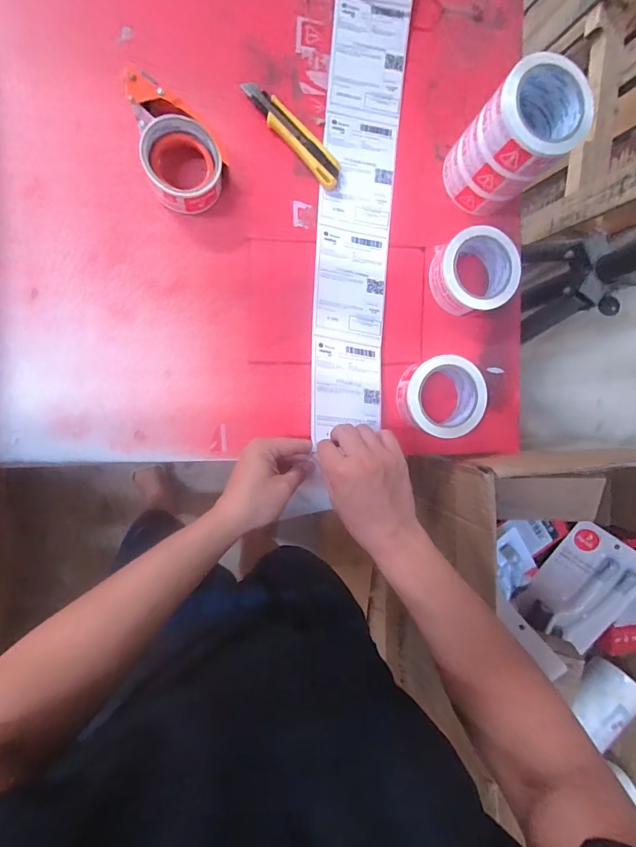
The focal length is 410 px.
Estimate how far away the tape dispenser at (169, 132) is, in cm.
48.4
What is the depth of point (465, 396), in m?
0.53
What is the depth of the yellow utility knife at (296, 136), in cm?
53.1
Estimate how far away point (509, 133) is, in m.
0.46
